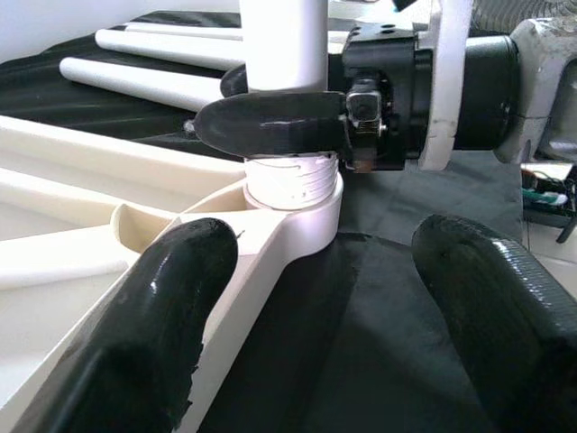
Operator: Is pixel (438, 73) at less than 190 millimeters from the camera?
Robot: yes
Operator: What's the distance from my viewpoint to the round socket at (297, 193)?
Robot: about 180 millimeters
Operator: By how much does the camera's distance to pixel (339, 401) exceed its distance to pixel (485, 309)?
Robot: about 84 millimeters
